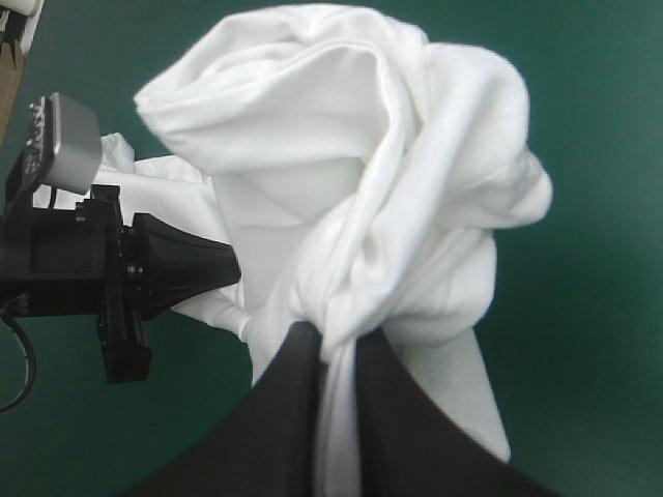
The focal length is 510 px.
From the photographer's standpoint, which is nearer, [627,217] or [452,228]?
[452,228]

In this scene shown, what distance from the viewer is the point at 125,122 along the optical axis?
53.4cm

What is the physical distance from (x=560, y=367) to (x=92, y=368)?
411 mm

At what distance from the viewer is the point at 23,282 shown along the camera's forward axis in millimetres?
268

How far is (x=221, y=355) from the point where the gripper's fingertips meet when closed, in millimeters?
258

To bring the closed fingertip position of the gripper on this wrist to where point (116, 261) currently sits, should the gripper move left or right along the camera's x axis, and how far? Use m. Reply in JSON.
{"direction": "left", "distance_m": 0.123}

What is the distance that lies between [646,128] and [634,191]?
0.027 metres

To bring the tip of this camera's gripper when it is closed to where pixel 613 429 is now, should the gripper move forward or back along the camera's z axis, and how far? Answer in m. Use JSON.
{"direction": "forward", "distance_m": 0.081}

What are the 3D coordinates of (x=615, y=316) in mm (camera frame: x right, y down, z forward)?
(116, 37, 211)

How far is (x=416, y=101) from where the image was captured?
11.7 centimetres

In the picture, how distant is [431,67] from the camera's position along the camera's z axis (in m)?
0.119

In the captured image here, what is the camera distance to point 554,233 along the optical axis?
0.233 metres

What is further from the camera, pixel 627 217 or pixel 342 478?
pixel 627 217

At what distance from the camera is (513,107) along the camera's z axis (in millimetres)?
111

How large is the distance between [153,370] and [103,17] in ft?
1.486

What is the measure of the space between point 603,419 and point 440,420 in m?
0.164

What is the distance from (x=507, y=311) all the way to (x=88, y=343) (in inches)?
15.84

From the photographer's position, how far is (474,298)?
119 mm

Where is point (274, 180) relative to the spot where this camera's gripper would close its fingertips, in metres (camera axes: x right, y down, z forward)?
(-0.016, -0.043, 0.009)

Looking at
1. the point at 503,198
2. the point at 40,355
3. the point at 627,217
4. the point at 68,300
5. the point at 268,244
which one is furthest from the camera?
the point at 40,355

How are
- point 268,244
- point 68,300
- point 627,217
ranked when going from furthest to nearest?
point 68,300, point 627,217, point 268,244

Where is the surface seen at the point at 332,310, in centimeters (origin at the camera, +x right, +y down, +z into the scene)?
(0.0, 1.8, 10.5)

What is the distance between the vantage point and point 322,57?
114 mm

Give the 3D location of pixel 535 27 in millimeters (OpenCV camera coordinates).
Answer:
(103, -99, 260)

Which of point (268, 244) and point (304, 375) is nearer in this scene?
point (304, 375)

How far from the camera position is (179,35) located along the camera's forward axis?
0.502 metres

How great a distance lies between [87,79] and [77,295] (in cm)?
42.3
